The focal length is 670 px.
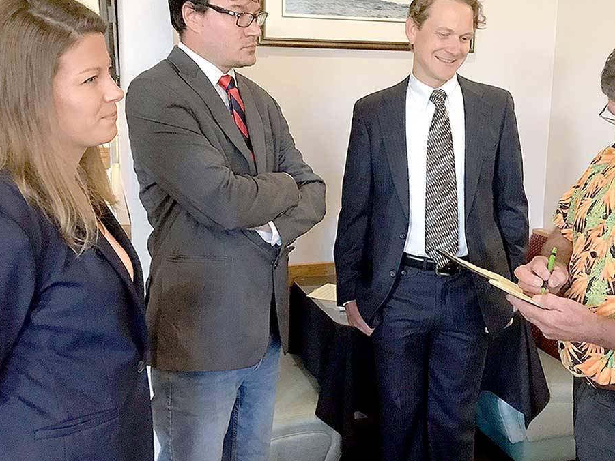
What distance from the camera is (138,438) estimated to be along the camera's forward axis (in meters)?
1.18

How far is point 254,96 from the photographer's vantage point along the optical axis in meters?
1.70

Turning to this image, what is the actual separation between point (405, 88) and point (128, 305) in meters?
1.21

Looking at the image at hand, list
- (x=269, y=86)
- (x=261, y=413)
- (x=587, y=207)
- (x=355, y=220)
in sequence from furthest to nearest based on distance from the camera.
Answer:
(x=269, y=86) → (x=355, y=220) → (x=261, y=413) → (x=587, y=207)

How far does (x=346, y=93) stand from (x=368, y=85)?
0.10 metres

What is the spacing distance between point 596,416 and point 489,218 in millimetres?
773

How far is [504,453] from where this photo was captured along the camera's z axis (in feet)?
8.65

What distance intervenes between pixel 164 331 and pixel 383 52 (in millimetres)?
1777

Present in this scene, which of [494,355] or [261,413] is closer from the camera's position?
[261,413]

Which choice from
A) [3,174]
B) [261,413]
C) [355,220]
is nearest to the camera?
[3,174]

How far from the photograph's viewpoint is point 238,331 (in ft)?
5.10

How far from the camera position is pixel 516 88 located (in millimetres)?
3077

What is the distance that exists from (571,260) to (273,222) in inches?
26.5

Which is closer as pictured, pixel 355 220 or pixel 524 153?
pixel 355 220

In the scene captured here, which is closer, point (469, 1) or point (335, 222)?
point (469, 1)

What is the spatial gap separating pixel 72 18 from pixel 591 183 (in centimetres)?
112

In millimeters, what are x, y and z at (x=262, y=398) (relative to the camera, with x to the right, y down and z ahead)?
(-114, 430, 1727)

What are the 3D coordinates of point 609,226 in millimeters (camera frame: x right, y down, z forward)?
(614, -9, 1347)

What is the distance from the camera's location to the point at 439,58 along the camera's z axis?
1.93 meters

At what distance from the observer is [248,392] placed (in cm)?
171

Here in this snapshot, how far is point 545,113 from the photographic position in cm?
312

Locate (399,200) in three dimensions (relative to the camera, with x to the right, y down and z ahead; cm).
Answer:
(27, -9, 197)

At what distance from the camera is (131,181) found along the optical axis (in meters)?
1.89
